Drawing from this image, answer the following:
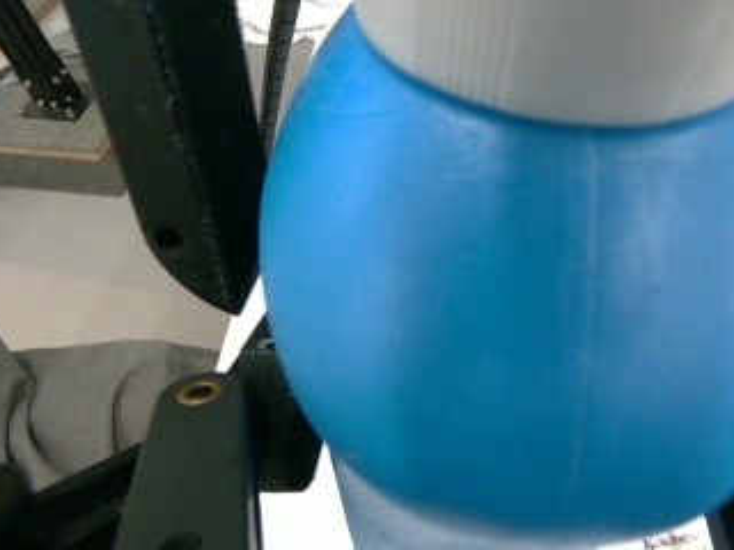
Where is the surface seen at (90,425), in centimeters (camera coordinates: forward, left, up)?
(34.8, 18.3, -10.0)

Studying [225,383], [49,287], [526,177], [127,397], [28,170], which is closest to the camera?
[526,177]

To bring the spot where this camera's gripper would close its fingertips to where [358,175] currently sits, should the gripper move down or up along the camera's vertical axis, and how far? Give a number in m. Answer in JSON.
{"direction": "up", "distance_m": 0.017}

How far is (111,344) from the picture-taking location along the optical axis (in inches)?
16.63

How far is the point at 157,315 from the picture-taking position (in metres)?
1.106

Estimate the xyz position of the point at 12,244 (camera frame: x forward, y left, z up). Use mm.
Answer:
(1232, 820, 72)

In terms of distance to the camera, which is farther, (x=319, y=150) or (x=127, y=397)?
(x=127, y=397)

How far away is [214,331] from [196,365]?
0.698 meters

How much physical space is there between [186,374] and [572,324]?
1.224 feet

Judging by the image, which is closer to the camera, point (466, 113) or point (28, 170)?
point (466, 113)

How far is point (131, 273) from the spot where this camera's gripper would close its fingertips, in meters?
1.184

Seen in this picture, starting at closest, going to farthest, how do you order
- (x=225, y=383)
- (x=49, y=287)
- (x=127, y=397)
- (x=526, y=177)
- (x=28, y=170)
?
(x=526, y=177) < (x=225, y=383) < (x=127, y=397) < (x=49, y=287) < (x=28, y=170)

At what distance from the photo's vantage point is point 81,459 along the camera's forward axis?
0.340 metres

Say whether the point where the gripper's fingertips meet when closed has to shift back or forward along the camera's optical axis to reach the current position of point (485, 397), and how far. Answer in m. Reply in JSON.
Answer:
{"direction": "back", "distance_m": 0.057}

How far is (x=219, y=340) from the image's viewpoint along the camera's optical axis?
41.55 inches

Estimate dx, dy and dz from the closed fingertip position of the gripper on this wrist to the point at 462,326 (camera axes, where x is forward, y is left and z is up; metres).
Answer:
(-0.059, 0.009, 0.001)

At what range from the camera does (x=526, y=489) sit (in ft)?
0.188

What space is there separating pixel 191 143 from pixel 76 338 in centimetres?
119.9

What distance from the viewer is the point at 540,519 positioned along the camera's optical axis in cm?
5.9

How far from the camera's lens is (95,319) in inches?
43.70

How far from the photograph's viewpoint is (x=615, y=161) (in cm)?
4.6

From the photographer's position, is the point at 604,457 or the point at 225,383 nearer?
the point at 604,457

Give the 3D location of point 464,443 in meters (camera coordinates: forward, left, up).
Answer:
(0.057, -0.011, -0.019)

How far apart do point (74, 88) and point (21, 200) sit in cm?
34.8

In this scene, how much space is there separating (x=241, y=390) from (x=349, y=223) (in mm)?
41

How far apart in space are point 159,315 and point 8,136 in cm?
72.4

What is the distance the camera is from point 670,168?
46mm
